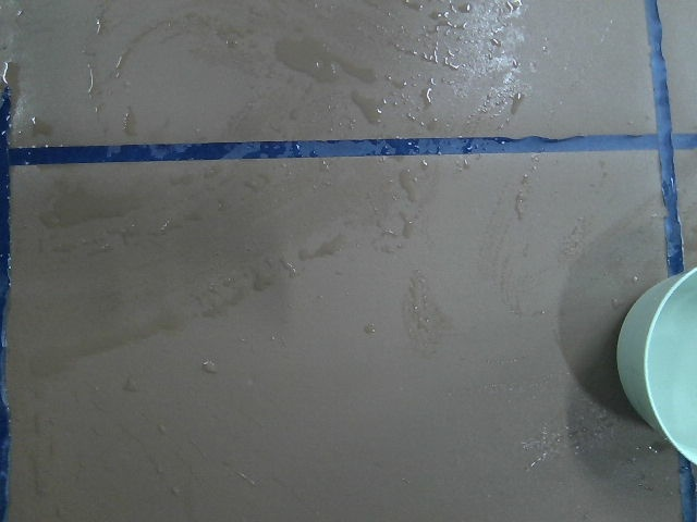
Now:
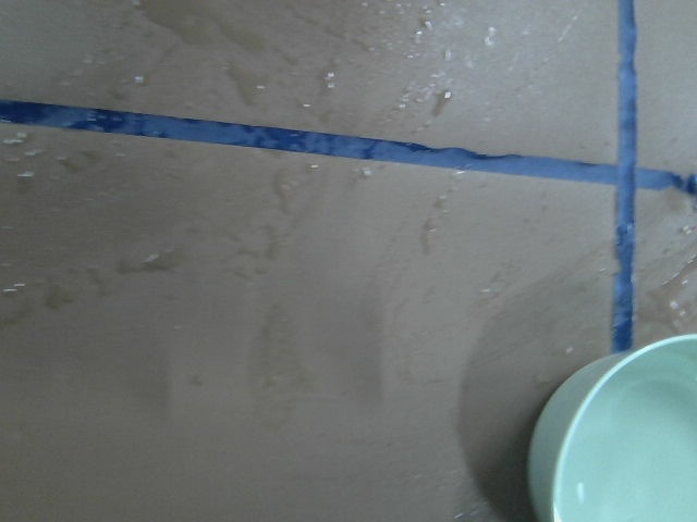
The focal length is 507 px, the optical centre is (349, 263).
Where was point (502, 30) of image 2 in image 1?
[556, 40]
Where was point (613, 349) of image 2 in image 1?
[669, 274]
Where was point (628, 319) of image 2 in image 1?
[679, 250]
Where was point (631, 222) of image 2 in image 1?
[672, 176]
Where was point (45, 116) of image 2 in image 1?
[227, 152]
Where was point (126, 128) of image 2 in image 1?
[287, 153]
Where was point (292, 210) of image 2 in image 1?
[416, 199]
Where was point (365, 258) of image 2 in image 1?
[475, 228]
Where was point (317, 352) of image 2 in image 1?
[449, 302]
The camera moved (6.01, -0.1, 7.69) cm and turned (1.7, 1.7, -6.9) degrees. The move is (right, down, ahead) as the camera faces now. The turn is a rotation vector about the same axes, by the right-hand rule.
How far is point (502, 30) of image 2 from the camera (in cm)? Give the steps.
Match in image 1: (556, 40)
Lens distortion: small
With the camera's turn undone = (556, 40) rotated by (-1.7, -1.7, 6.9) degrees = (560, 85)
Shift in x = 560 - 502 = 58 px
Pixels from centre = 560 - 349 = 211 px
Depth = (focal length * move right - pixels from centre * move ahead) / shift = (507 * 6.01 - 211 * 7.69) / 58 = (3047.07 - 1622.59) / 58 = 1424.48 / 58 = 24.6 cm
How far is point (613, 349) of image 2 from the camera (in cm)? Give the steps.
Match in image 1: (669, 274)
Lens distortion: small
With the camera's turn undone = (669, 274) rotated by (-1.7, -1.7, 6.9) degrees = (645, 326)
Shift in x = 645 - 613 = 32 px
Pixels from centre = 645 - 349 = 296 px
Depth = (focal length * move right - pixels from centre * move ahead) / shift = (507 * 6.01 - 296 * 7.69) / 32 = (3047.07 - 2276.24) / 32 = 770.83 / 32 = 24.1 cm
